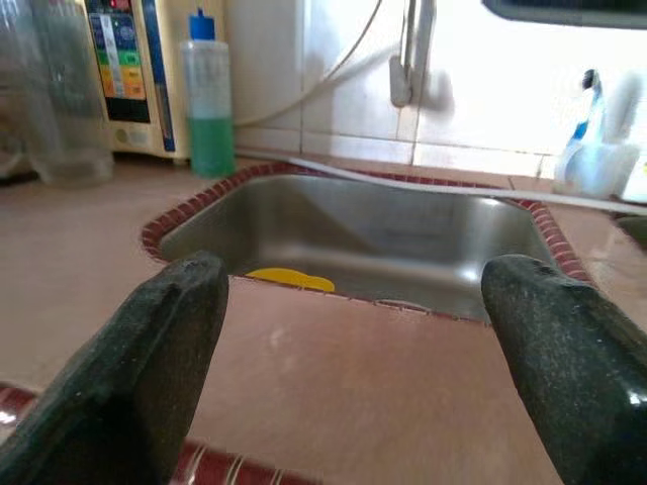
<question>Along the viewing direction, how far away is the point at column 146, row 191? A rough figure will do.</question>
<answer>Approximately 52 cm</answer>
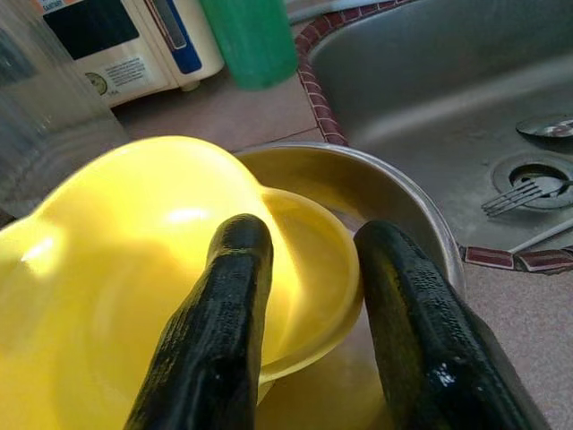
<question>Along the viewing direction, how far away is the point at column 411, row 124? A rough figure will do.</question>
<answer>Approximately 44 cm</answer>
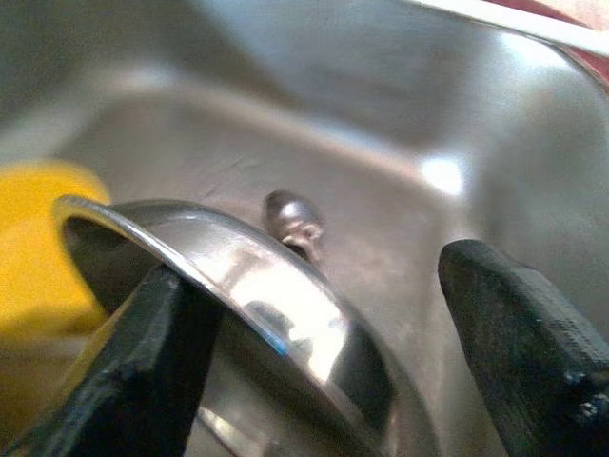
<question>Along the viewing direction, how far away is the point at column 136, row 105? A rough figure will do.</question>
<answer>Approximately 35 cm</answer>
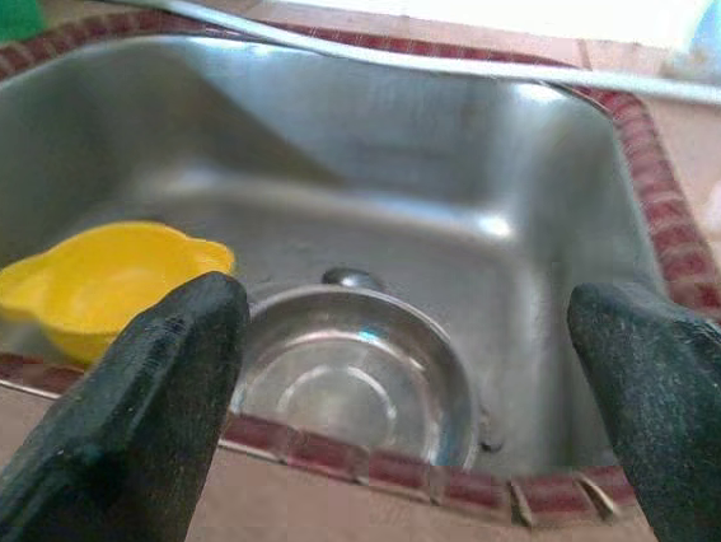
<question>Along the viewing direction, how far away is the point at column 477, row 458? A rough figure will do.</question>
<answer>Approximately 31 cm</answer>
